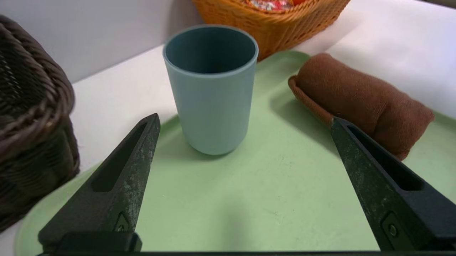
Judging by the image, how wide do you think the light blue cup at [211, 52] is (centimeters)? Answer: The light blue cup at [211, 52]: about 6.4cm.
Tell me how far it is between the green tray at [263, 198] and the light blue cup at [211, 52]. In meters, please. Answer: Around 0.140m, point to point.
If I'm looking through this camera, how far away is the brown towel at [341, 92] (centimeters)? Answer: Maybe 22.0cm.
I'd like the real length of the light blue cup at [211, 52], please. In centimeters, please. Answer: Probably 11.3cm.
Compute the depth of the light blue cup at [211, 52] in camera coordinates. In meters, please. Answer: Maybe 0.208m.
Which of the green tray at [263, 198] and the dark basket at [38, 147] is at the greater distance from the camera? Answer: The green tray is deeper.
